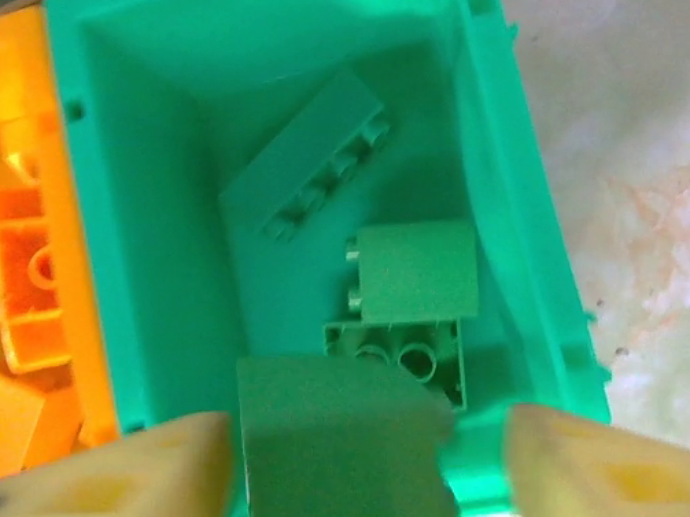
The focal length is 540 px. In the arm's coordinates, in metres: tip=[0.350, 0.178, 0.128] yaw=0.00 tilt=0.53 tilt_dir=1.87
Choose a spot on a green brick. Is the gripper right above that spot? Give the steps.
Green brick: at (335, 443)
Going straight down, the gripper lands at: (369, 433)
Offset right in the picture ≈ -0.004 m
Offset up in the picture ≈ 0.001 m
Picture right, in the arm's axes = (cos(yaw), sin(yaw)) = (cos(0.00), sin(0.00)) = (1.000, 0.000)
Picture up, in the arm's axes = (-sin(yaw), cos(yaw)) = (0.000, 1.000)
Move = offset right * picture right + offset up * picture up = -0.004 * (1.000, 0.000) + 0.001 * (0.000, 1.000) = (-0.004, 0.001) m
Target = tip + move = (0.350, 0.178) + (-0.004, 0.001) = (0.346, 0.179) m
Distance to move = sqrt((-0.004)^2 + 0.001^2) = 0.004 m
Lined up (within 0.02 m)? 0.004 < 0.02, so yes
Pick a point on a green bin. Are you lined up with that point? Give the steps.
Green bin: at (506, 169)
Going straight down, the gripper lands at: (369, 433)
Offset right in the picture ≈ 0.029 m
Offset up in the picture ≈ 0.052 m
Picture right, in the arm's axes = (cos(yaw), sin(yaw)) = (cos(0.00), sin(0.00)) = (1.000, 0.000)
Picture up, in the arm's axes = (-sin(yaw), cos(yaw)) = (0.000, 1.000)
Move = offset right * picture right + offset up * picture up = 0.029 * (1.000, 0.000) + 0.052 * (0.000, 1.000) = (0.029, 0.052) m
Target = tip + move = (0.350, 0.178) + (0.029, 0.052) = (0.379, 0.230) m
Distance to move = sqrt(0.029^2 + 0.052^2) = 0.060 m
Lined up (within 0.02 m)? 0.060 >= 0.02, so no
